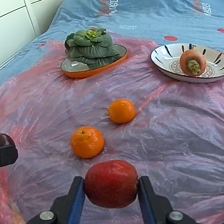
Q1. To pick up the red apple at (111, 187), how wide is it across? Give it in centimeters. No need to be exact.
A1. 3 centimetres

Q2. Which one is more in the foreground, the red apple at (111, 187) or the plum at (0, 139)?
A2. the red apple

